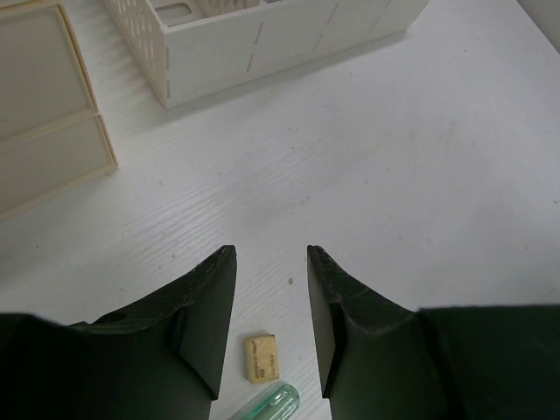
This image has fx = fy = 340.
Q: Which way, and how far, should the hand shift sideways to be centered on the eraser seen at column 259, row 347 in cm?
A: 1.2 to the left
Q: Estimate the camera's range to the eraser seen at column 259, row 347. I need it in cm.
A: 25.8
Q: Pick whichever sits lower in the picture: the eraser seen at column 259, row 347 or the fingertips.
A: the eraser seen at column 259, row 347
